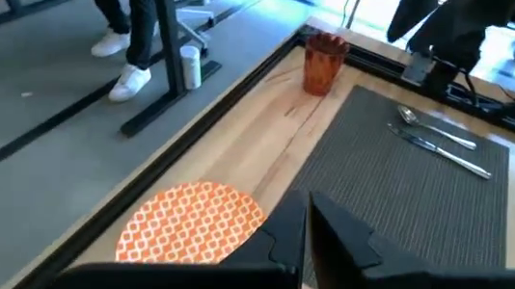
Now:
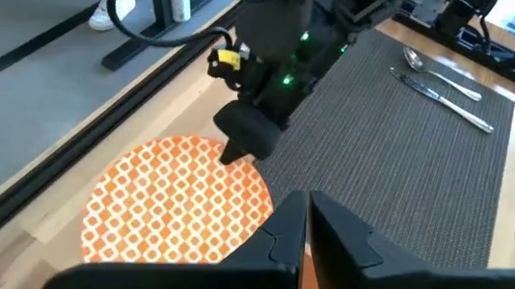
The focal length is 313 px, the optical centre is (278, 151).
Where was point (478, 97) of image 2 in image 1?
[473, 146]
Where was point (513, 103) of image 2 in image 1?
[507, 149]
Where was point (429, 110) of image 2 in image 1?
[428, 161]
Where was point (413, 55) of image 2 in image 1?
[407, 111]
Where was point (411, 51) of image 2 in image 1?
[405, 108]
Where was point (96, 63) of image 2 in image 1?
[116, 131]
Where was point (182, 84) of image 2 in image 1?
[201, 151]
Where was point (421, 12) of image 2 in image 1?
[411, 72]
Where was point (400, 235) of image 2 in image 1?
hidden
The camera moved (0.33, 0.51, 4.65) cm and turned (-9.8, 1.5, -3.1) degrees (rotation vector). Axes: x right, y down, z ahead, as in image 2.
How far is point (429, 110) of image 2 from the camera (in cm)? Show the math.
In image 1: (428, 161)
Lens distortion: small
With the camera's turn undone = (428, 161) rotated by (9.8, -1.5, 3.1) degrees = (420, 115)
Shift in x = 420 - 429 = -9 px, too small to triangulate
Estimated depth ~ 58.0 cm
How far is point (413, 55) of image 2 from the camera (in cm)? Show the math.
In image 1: (407, 111)
Lens distortion: small
With the camera's turn undone = (407, 111) rotated by (9.8, -1.5, 3.1) degrees = (405, 63)
Shift in x = 405 - 413 = -8 px, too small to triangulate
Estimated depth ~ 63.3 cm
